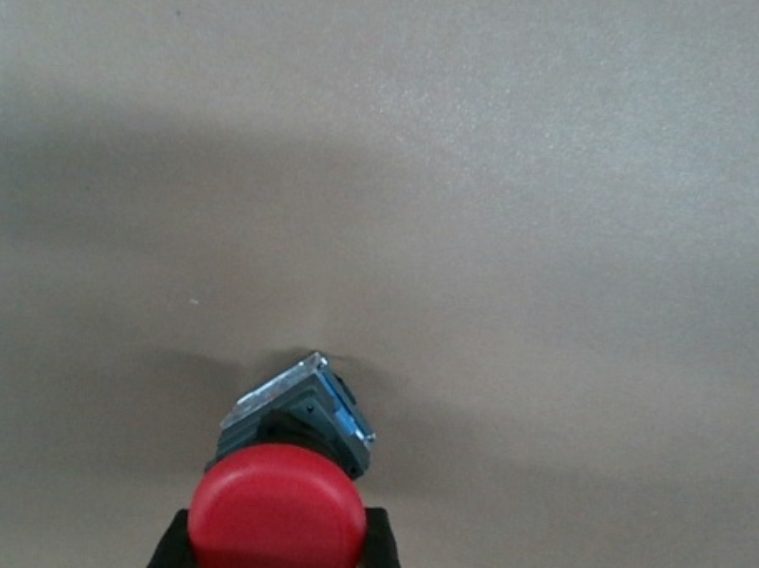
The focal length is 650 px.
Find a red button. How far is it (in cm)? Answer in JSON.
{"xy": [274, 515], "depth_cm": 13.4}
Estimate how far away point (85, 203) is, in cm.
19.4
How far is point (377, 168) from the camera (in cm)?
19.0
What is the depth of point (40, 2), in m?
0.181
